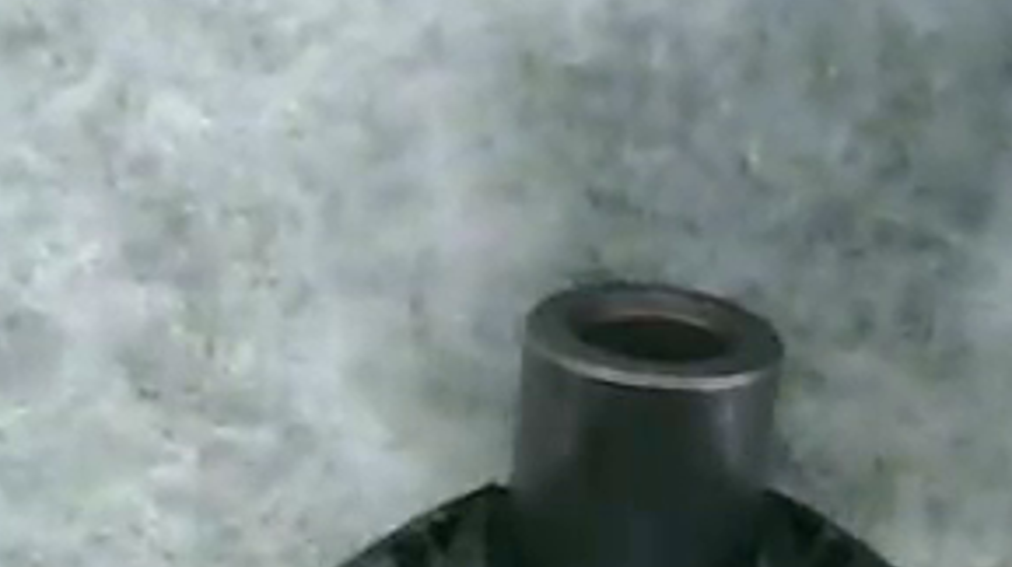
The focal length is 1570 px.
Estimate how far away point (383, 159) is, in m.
0.122
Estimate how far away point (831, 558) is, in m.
0.116
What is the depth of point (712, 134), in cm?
12.1
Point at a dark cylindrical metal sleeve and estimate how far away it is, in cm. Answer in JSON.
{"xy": [646, 383], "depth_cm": 10.7}
